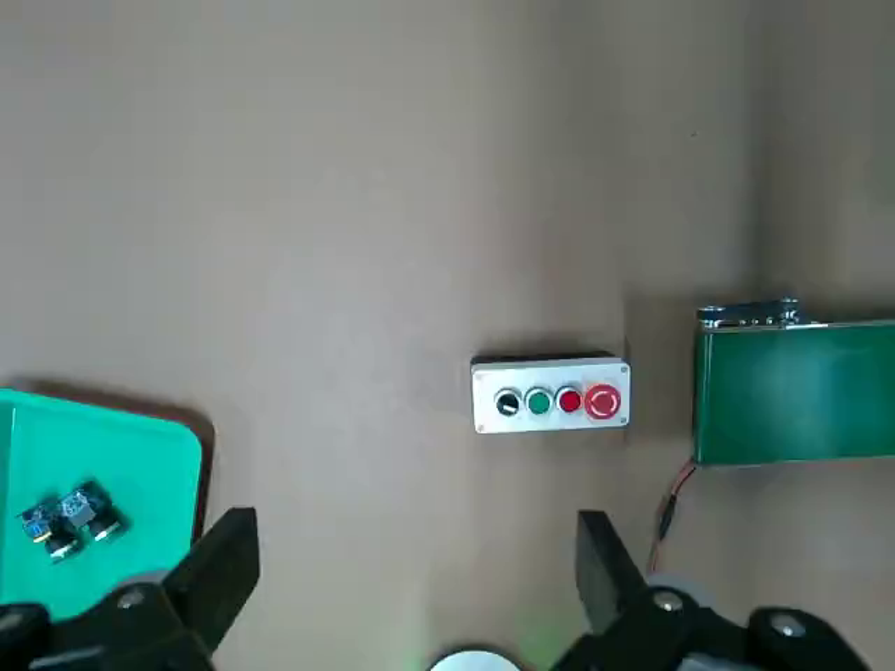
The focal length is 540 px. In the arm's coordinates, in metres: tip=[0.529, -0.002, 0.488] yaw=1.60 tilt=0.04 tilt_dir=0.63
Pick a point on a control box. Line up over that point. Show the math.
Control box: at (550, 394)
Going straight down, the gripper lands at: (440, 320)
Error right in the picture ≈ 0.119 m
Error up in the picture ≈ -0.074 m
Picture right, in the arm's axes = (cos(yaw), sin(yaw)) = (cos(1.60), sin(1.60)) = (-0.029, 1.000)
Picture up, in the arm's axes = (-sin(yaw), cos(yaw)) = (-1.000, -0.029)
Move = error right × picture right + error up × picture up = 0.119 × (-0.029, 1.000) + (-0.074) × (-1.000, -0.029) = (0.071, 0.121) m
Goal = tip + move = (0.529, -0.002) + (0.071, 0.121) = (0.600, 0.119) m
Distance to move = √(0.071² + 0.121²) = 0.140 m
Already lined up (within 0.02 m)? 0.140 ≥ 0.02, so no
